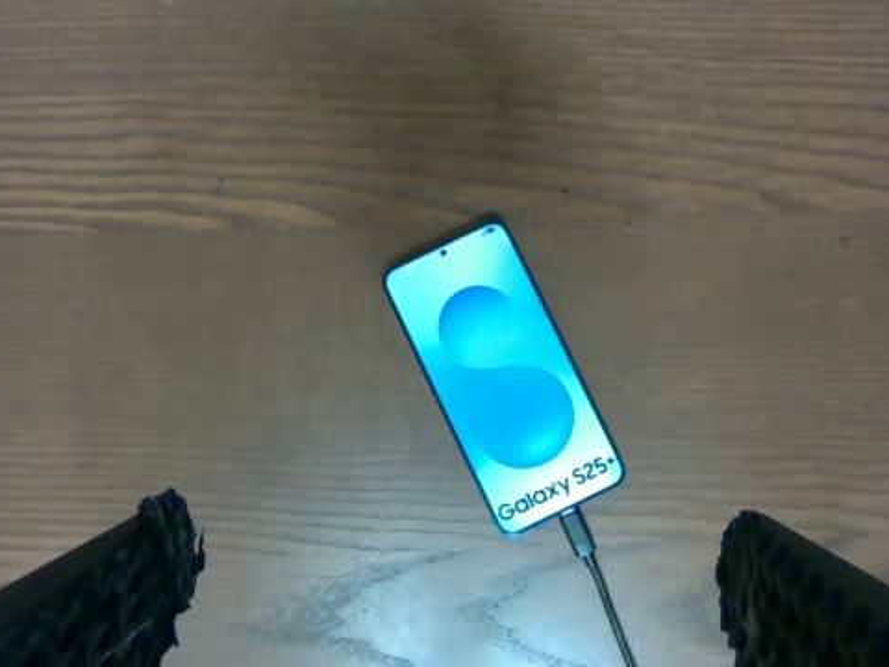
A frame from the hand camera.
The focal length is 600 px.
What's the camera depth reading for the phone?
=> about 32.0 cm
How much jaw opening does the phone require?
=> about 7.2 cm
Need the phone's length.
=> about 15.7 cm
